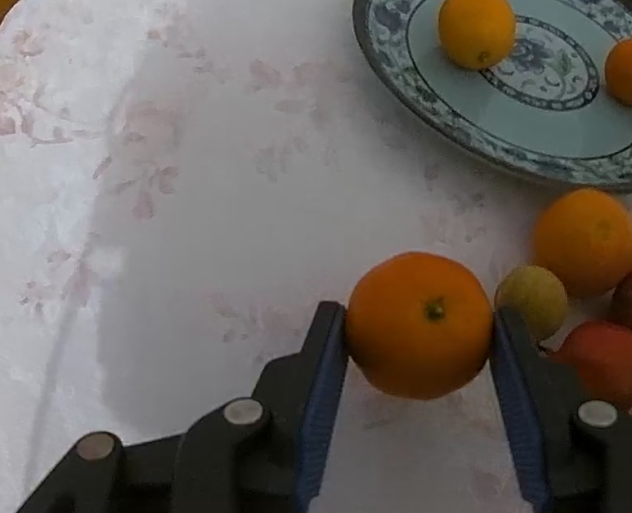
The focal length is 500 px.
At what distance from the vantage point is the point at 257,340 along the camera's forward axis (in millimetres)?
150

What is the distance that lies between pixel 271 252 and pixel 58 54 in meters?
0.150

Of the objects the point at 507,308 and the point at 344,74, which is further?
the point at 344,74

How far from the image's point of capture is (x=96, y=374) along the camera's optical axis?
14.3 cm

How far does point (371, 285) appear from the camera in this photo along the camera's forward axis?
0.113 m

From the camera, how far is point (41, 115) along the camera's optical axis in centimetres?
18.7

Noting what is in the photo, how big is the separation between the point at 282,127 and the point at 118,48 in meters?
0.094

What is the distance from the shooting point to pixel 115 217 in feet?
0.547

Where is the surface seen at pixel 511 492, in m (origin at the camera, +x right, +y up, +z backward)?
(0.053, -0.071, -0.128)

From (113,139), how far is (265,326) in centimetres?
9.6

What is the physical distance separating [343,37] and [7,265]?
16.9cm

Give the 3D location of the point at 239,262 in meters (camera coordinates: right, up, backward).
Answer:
(-0.024, -0.002, -0.161)

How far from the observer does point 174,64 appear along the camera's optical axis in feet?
0.658

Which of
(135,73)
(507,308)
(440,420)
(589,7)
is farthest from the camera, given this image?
(589,7)

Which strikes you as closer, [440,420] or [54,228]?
[440,420]

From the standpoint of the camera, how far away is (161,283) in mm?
157

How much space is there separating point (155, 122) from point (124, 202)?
3.6 centimetres

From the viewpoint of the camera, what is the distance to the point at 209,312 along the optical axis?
0.153m

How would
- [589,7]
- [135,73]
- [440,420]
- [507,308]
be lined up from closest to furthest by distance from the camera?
[507,308] < [440,420] < [135,73] < [589,7]

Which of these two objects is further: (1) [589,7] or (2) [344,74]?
(1) [589,7]

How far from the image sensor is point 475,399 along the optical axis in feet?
0.464

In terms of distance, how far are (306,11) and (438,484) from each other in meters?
0.206

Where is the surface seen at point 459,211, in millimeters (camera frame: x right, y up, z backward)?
(50, 16, -170)
